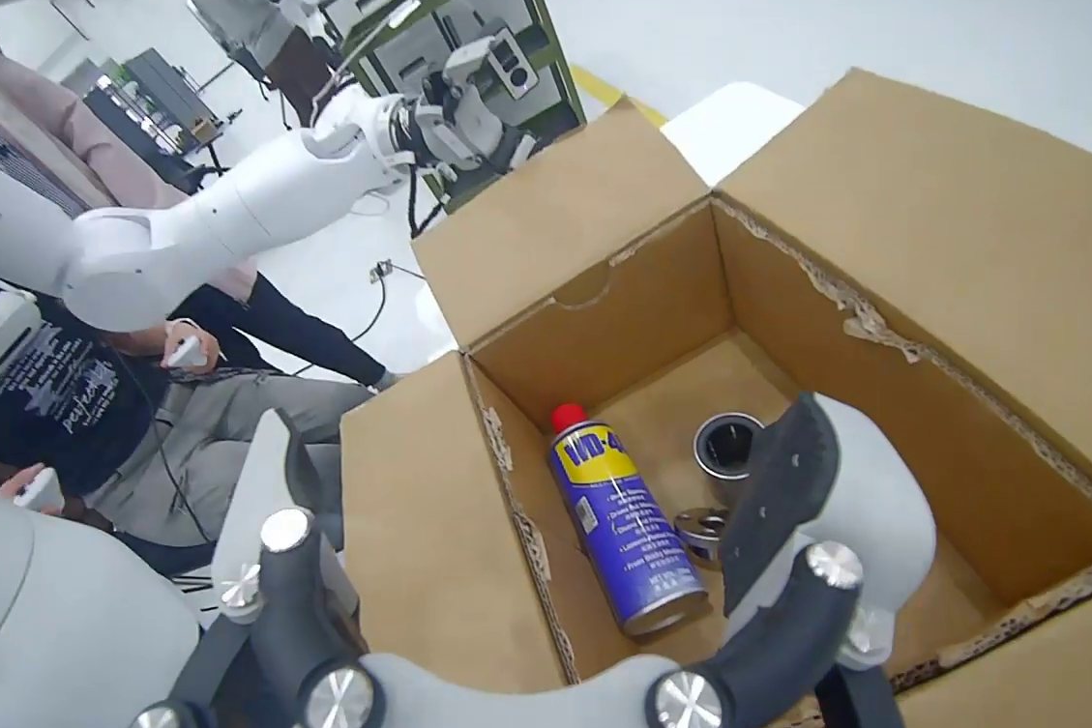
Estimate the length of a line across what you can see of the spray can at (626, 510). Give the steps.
Actual size ≈ 6.2 cm
Edges: (579, 531), (653, 499)
Apparent size = √((653 - 579)² + (531 - 499)²) = 81 px
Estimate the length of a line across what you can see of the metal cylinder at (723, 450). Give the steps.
Actual size ≈ 5.6 cm
Edges: (713, 487), (734, 413)
Apparent size = √((734 - 713)² + (487 - 413)²) = 77 px
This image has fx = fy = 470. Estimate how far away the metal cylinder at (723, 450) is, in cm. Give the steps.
Depth = focal length · actual size / apparent size = 470 · 5.6 / 77 = 34.2 cm
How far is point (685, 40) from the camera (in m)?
2.26
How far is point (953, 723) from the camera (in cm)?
14.6
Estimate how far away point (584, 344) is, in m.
0.41
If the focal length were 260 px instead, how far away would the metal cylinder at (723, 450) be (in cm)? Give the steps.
Depth = focal length · actual size / apparent size = 260 · 5.6 / 77 = 18.9 cm
